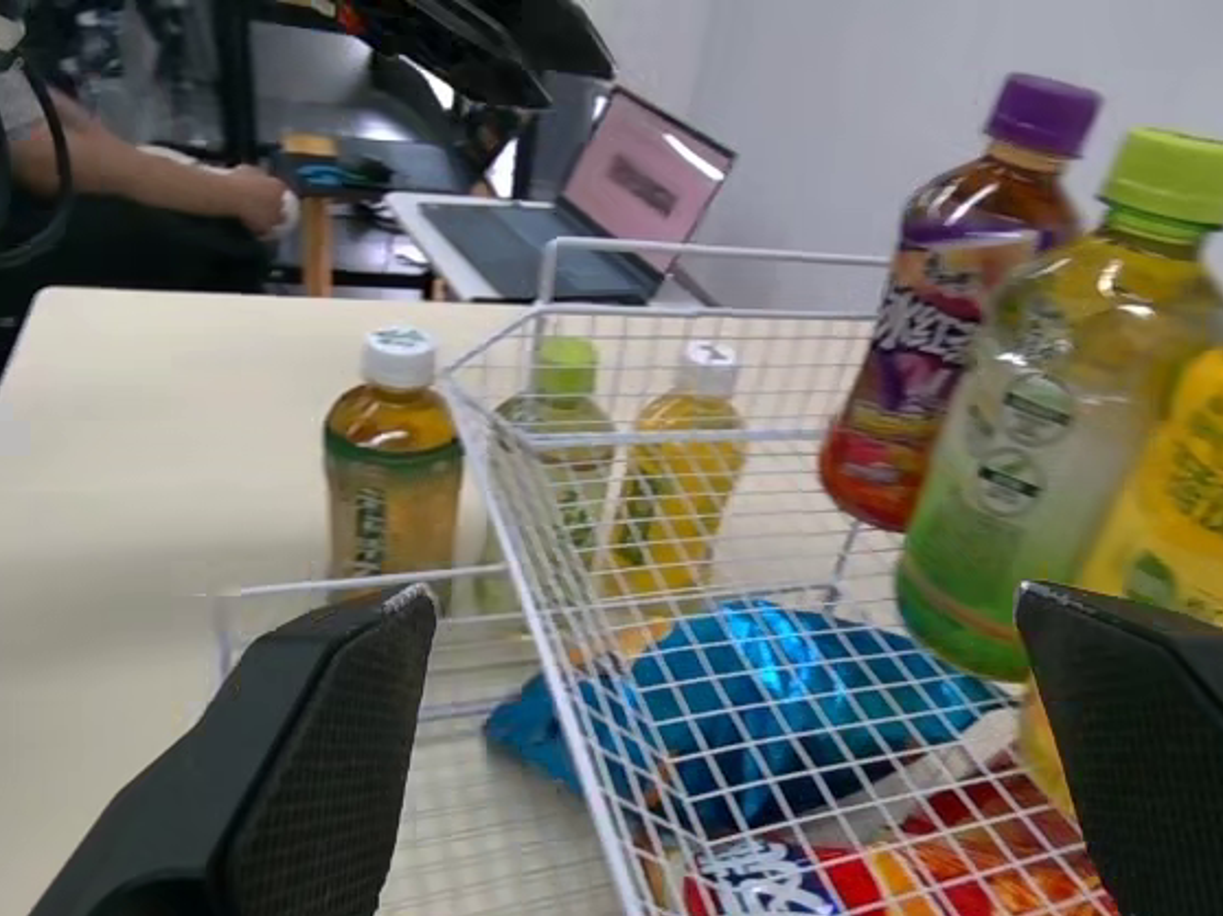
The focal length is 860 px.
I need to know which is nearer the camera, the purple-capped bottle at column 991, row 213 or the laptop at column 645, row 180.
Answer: The purple-capped bottle
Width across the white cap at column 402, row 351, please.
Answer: 2.9 centimeters
